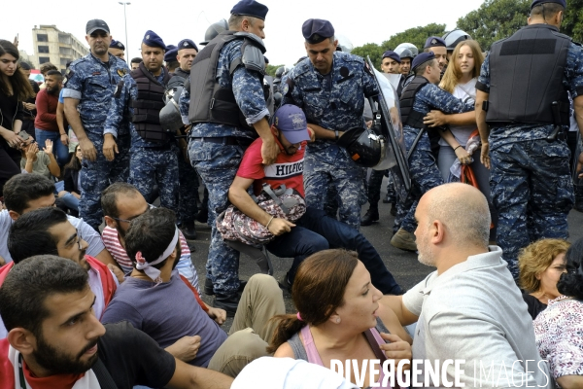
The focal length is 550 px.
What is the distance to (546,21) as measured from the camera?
3.95 m

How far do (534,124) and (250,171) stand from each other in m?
2.05

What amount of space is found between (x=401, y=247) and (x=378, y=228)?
3.22 feet

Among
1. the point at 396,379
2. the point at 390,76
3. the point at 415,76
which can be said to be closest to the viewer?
the point at 396,379

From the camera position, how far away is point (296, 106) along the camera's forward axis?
157 inches

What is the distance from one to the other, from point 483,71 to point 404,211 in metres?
1.73

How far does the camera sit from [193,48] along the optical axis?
6418 mm

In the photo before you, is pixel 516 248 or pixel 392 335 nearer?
pixel 392 335

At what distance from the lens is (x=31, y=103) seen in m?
8.70

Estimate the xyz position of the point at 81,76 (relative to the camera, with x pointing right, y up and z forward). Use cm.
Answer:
(-203, 114, 530)

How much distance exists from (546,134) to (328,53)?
166 cm

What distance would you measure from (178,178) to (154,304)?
3.30 metres

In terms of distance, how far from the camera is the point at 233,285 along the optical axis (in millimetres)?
3799

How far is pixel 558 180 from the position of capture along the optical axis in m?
3.92

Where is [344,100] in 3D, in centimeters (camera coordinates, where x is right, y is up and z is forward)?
(41, 72, 424)

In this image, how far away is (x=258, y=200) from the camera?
11.8 feet

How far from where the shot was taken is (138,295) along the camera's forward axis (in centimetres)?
226

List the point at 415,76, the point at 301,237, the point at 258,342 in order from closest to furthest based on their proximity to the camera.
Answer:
1. the point at 258,342
2. the point at 301,237
3. the point at 415,76

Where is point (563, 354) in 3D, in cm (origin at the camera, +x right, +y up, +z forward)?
(95, -56, 193)

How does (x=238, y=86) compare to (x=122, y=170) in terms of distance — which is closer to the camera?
(x=238, y=86)

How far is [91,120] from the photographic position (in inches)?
212

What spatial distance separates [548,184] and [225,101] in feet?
7.72

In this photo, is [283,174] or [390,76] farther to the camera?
[390,76]
